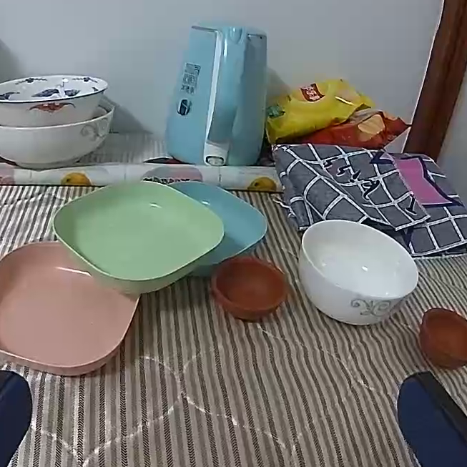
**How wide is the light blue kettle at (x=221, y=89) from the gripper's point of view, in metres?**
It's about 0.127 meters across.

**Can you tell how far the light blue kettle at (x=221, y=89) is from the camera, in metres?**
Depth: 0.497 meters.

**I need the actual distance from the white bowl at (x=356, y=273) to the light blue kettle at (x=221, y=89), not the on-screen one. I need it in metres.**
Straight line: 0.262 meters.

